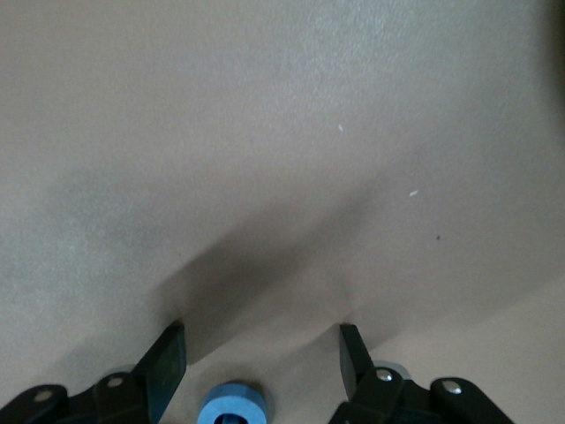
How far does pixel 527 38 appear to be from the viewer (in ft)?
0.428

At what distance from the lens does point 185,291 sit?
0.475ft

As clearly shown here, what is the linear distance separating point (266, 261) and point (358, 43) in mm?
93

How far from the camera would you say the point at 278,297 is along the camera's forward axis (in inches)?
5.80

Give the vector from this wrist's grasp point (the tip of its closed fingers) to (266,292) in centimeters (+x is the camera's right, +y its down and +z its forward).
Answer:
(0.3, -2.6, -1.7)

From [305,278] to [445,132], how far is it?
8.3 centimetres

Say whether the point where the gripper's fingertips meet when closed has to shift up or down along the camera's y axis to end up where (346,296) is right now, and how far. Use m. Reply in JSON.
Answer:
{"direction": "up", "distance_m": 0.024}

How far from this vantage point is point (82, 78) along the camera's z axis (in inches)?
4.97

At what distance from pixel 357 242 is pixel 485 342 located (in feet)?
0.259

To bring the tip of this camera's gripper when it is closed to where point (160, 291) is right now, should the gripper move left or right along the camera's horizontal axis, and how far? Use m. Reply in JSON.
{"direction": "left", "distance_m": 0.042}

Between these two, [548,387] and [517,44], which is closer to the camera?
[517,44]

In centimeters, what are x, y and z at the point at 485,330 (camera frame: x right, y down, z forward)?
(9.2, 5.4, 15.5)

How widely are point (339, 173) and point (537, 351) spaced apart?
12.7 cm

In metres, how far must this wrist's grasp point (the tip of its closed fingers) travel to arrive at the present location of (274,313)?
0.023

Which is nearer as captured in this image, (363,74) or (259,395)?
(363,74)

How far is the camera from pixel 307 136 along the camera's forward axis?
0.441 feet

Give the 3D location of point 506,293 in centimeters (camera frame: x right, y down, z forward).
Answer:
(9.9, 3.6, 15.2)

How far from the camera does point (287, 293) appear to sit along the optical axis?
14.7cm

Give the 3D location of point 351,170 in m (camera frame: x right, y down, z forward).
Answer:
(0.027, -0.017, 0.138)

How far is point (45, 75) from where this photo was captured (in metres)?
0.126

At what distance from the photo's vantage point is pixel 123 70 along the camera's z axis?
12.6 centimetres

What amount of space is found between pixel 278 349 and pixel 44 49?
15.1 centimetres

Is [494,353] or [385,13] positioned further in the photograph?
[494,353]

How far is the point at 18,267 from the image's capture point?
13.9 centimetres

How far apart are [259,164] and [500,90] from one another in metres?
0.100
